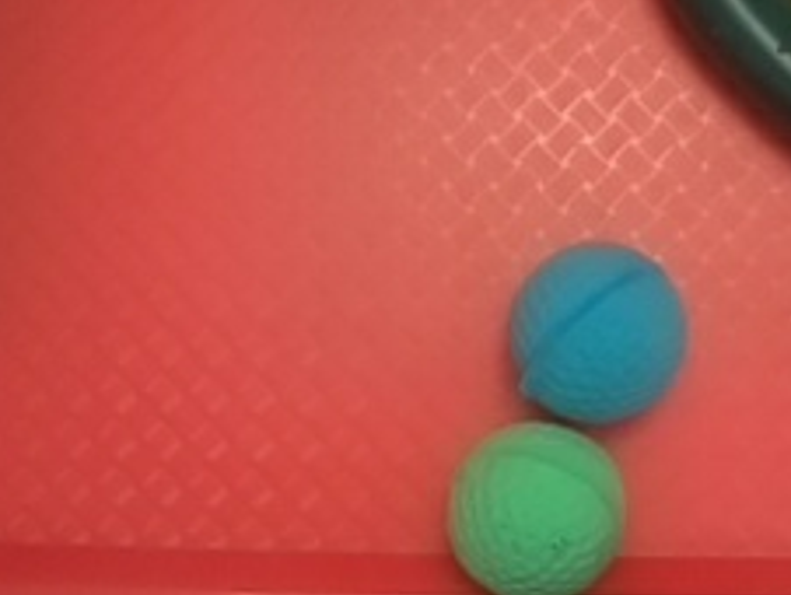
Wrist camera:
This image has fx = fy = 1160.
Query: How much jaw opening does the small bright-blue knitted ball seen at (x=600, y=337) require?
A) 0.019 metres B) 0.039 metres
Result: B
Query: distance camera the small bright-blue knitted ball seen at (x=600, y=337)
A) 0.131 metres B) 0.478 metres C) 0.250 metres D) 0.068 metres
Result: C
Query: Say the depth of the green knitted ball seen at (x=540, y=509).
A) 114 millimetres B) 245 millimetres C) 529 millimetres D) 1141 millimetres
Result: B
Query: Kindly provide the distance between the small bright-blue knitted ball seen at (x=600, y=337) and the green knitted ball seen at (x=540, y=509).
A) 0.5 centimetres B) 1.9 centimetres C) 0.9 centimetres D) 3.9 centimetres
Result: D
